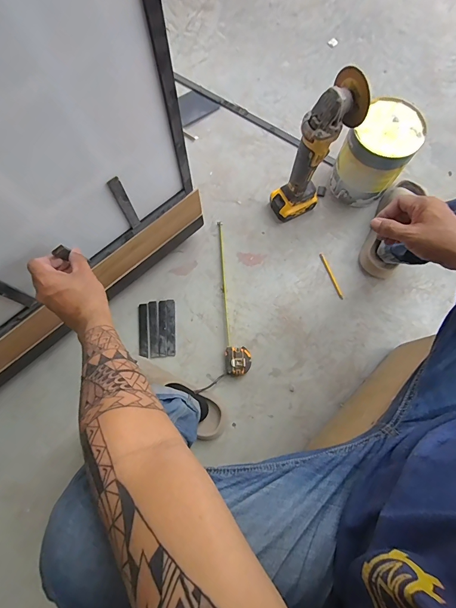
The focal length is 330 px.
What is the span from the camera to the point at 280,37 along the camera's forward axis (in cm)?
107.5

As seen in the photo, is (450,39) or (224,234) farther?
(450,39)

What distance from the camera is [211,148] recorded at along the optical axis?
0.98 meters

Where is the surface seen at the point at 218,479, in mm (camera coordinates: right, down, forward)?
(-11, 198, 376)

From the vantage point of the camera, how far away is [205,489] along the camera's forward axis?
10.43 inches

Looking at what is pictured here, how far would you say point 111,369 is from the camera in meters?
0.38

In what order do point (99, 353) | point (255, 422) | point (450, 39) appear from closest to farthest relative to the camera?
point (99, 353), point (255, 422), point (450, 39)

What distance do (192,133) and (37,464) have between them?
96.5cm

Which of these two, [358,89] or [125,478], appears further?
[358,89]

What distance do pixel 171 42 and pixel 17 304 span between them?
100.8 cm

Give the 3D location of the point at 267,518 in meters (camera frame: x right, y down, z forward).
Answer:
(0.042, 0.228, 0.354)

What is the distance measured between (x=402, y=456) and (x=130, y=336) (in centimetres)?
64.2

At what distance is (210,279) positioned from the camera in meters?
0.88

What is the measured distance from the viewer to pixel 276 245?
907mm

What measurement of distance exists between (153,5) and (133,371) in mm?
417

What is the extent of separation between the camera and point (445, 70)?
104.9 centimetres

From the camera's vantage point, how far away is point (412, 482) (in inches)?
12.65

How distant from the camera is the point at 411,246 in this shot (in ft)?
1.51

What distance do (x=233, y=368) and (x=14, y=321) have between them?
0.47m

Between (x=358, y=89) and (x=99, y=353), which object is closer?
(x=99, y=353)

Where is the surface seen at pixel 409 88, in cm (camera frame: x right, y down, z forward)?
(56.1, -66.6, 103.0)

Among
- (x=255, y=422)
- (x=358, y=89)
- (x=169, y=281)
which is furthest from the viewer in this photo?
(x=169, y=281)

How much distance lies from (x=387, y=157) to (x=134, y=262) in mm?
624
